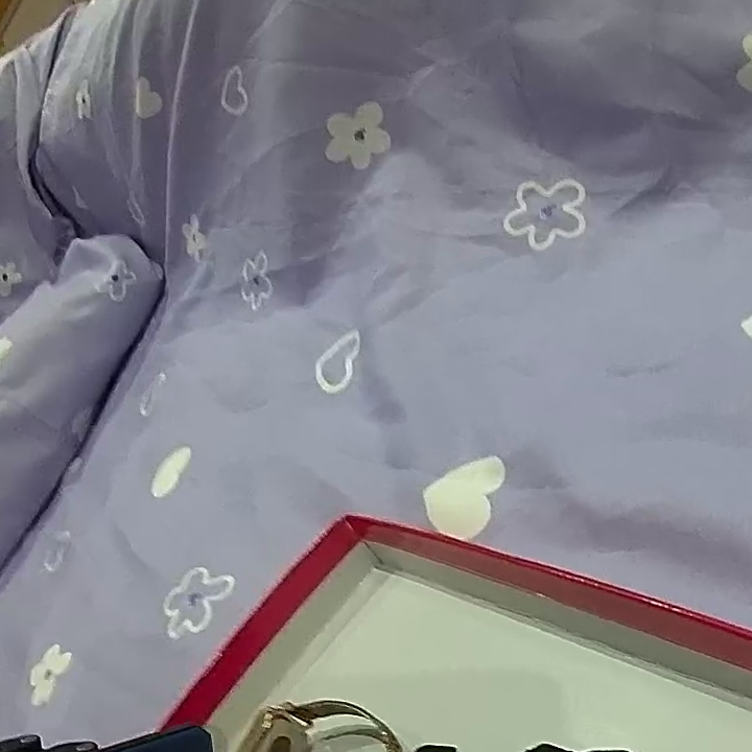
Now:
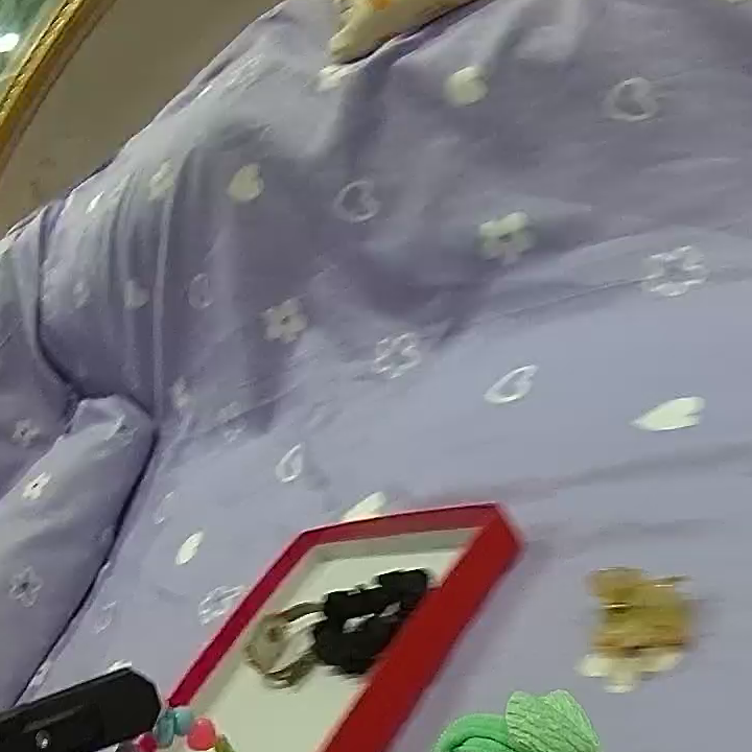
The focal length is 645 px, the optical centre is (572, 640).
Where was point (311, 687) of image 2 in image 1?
out of view
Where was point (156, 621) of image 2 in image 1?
[109, 596]
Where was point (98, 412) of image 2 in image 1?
[91, 254]
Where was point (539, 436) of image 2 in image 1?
out of view
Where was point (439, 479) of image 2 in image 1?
[640, 481]
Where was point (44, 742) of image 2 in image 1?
moved
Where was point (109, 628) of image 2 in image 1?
[57, 571]
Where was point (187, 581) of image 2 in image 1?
[158, 539]
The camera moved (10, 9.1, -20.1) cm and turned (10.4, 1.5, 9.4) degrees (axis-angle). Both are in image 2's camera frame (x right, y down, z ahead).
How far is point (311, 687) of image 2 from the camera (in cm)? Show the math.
In image 1: out of view, so can't triangulate
Depth: about 34.5 cm
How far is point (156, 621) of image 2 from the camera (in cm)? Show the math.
In image 1: (109, 596)
Lens distortion: too large to triangulate
Depth: about 49.8 cm
